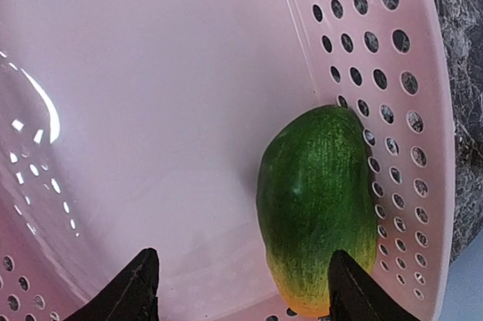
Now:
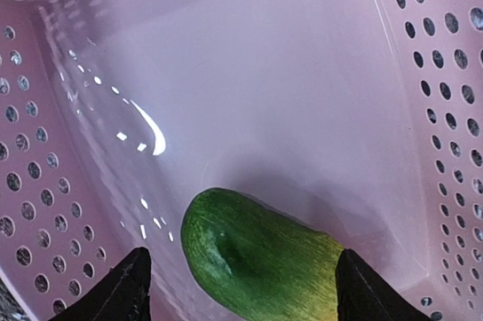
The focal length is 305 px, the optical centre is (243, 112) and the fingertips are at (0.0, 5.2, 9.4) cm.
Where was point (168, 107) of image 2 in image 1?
[58, 76]
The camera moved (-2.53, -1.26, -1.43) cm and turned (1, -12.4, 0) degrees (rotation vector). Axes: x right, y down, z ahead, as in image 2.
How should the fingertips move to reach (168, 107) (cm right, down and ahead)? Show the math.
Match in image 1: (58, 76)
Lens distortion: too large to triangulate
Depth by eye ≈ 15.4 cm
Right of the camera = (x - centre x) * depth / focal length = (168 - 243) * 15.4 / 305 = -3.8 cm
Down from the camera = (y - centre y) * depth / focal length = (107 - 112) * 15.4 / 305 = -0.3 cm
Offset = (right, down, depth) - fingertips = (-3.8, -0.3, 15.4) - (0.0, 5.2, 9.4) = (-3.8, -5.5, 6.0) cm
If I closed now, would that point be between the fingertips? no
